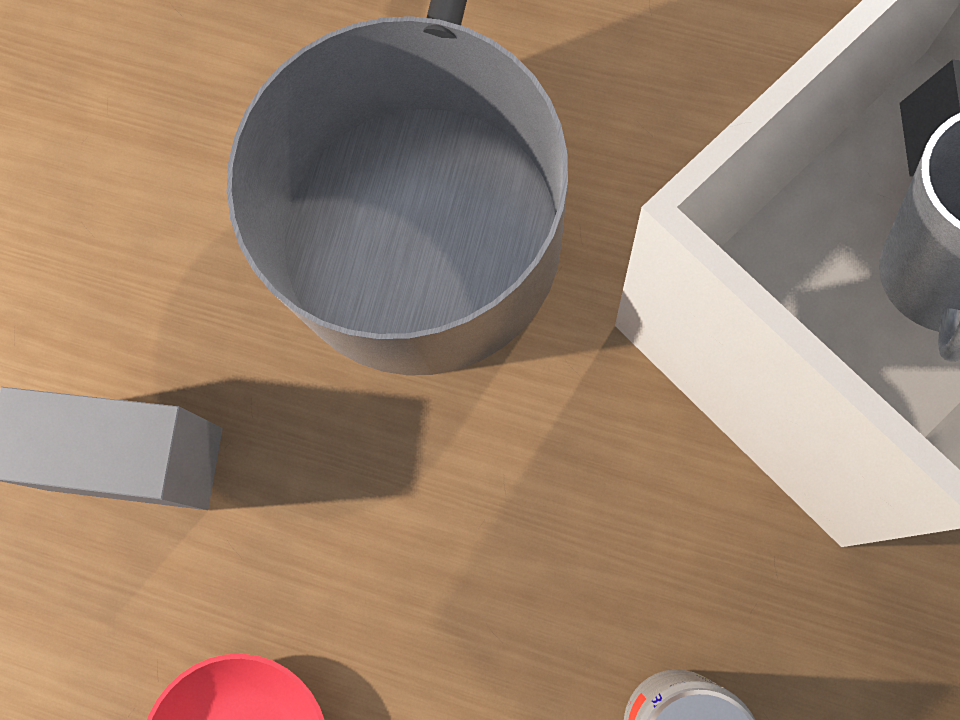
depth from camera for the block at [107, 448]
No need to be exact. 614 millimeters
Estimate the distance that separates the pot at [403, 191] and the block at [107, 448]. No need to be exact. 260 millimeters
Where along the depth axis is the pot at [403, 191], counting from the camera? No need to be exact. 722 millimeters
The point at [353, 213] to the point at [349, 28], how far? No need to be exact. 135 millimeters
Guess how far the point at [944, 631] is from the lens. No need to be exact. 639 millimeters
